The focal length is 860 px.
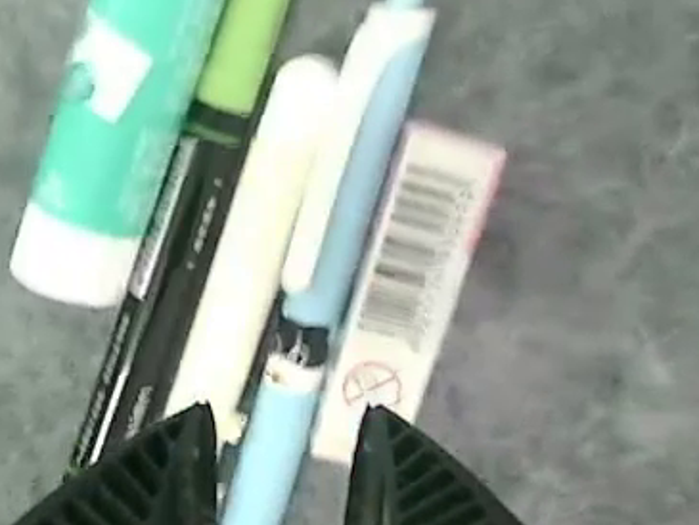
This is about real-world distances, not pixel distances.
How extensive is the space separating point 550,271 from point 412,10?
0.171 ft

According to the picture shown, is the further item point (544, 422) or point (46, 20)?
point (544, 422)

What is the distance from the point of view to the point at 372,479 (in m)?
0.117

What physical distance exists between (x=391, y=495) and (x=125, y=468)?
0.035 metres

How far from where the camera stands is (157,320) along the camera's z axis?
153mm

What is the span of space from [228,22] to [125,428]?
75 millimetres

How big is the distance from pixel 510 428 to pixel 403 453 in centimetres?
5.1

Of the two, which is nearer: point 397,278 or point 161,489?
point 161,489

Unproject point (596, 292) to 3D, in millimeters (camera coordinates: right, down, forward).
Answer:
(45, 6, 161)

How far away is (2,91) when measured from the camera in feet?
0.477

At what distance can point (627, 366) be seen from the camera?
0.540ft

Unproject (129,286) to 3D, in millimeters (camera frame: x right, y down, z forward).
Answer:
(-39, 4, 150)

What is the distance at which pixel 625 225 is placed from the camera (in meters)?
0.159

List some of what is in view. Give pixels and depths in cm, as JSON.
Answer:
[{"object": "barcoded eraser", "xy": [416, 282], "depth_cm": 14.8}, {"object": "blue pen", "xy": [332, 259], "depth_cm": 15.1}]

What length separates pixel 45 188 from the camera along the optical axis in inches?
5.34

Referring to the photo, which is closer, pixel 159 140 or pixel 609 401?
pixel 159 140

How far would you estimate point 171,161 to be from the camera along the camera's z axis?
0.146 m

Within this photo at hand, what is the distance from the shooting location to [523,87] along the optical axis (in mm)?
152
